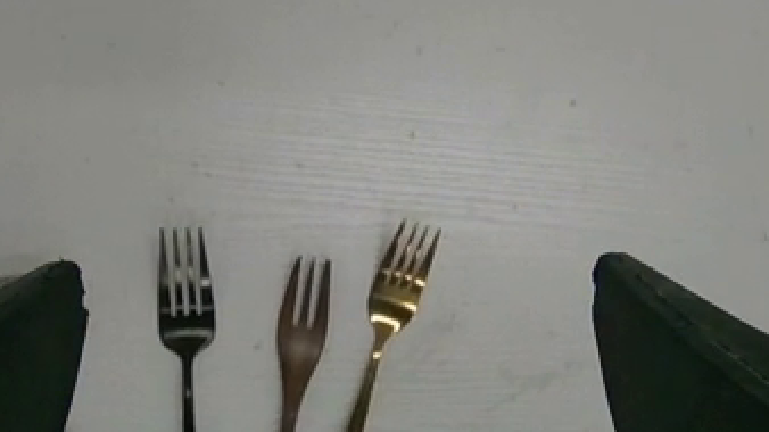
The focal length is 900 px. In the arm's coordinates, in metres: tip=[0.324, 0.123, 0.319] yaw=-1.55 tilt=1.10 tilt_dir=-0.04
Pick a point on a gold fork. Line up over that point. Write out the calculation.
Gold fork: pixel (406, 262)
Going straight down, the gripper lands at: (293, 336)
Gap right in the picture ≈ 0.055 m
Gap up in the picture ≈ 0.036 m
Picture right, in the arm's axes = (cos(yaw), sin(yaw)) = (cos(-1.55), sin(-1.55)) = (0.021, -1.000)
Picture up, in the arm's axes = (-sin(yaw), cos(yaw)) = (1.000, 0.021)
Move = gap right × picture right + gap up × picture up = 0.055 × (0.021, -1.000) + 0.036 × (1.000, 0.021) = (0.037, -0.054) m
Target = tip + move = (0.324, 0.123) + (0.037, -0.054) = (0.361, 0.069) m
Length of the move = √(0.037² + (-0.054)²) = 0.065 m
Already lined up (within 0.02 m)? 0.065 ≥ 0.02, so no
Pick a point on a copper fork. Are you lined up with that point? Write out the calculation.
Copper fork: pixel (301, 314)
Going straight down, the gripper lands at: (293, 336)
Gap right in the picture ≈ 0.004 m
Gap up in the picture ≈ 0.010 m
Picture right, in the arm's axes = (cos(yaw), sin(yaw)) = (cos(-1.55), sin(-1.55)) = (0.021, -1.000)
Picture up, in the arm's axes = (-sin(yaw), cos(yaw)) = (1.000, 0.021)
Move = gap right × picture right + gap up × picture up = 0.004 × (0.021, -1.000) + 0.010 × (1.000, 0.021) = (0.010, -0.004) m
Target = tip + move = (0.324, 0.123) + (0.010, -0.004) = (0.334, 0.119) m
Length of the move = √(0.010² + (-0.004)²) = 0.011 m
Lined up (within 0.02 m)? 0.011 < 0.02, so yes
